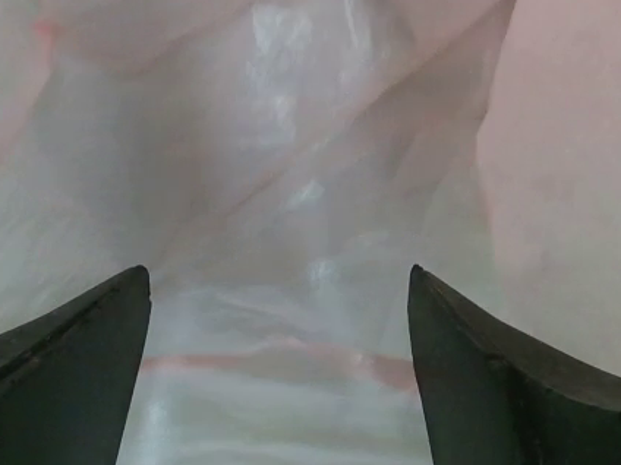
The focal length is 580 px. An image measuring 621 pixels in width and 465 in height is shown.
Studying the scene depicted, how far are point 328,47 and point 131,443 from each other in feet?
0.54

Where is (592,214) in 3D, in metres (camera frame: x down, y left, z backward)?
(-0.006, -0.092, -0.190)

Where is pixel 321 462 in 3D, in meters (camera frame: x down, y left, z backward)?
(0.096, -0.004, -0.244)

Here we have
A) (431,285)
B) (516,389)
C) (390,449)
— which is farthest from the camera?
(390,449)

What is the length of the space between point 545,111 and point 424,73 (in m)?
0.04

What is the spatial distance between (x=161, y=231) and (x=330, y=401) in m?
0.10

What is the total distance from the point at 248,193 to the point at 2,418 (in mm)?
98

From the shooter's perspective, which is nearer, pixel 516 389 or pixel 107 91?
pixel 516 389

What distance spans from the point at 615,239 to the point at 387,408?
0.10 meters

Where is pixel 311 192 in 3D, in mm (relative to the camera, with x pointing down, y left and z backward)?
(-12, 0, -168)

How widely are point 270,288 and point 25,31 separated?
0.332ft

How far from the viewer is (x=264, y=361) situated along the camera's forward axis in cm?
20.5

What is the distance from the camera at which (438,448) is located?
0.12 meters

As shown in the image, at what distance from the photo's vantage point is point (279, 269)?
182mm

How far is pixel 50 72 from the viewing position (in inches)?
5.38

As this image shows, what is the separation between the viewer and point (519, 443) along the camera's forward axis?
76 mm

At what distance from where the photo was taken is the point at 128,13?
132 millimetres

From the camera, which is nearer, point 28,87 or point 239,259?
point 28,87

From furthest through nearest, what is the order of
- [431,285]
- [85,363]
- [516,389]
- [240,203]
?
[240,203], [431,285], [85,363], [516,389]

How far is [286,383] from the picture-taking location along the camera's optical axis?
0.21m

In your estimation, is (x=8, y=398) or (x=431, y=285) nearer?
(x=8, y=398)

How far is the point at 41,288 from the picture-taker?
0.566ft

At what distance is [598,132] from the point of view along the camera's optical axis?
17.2 cm
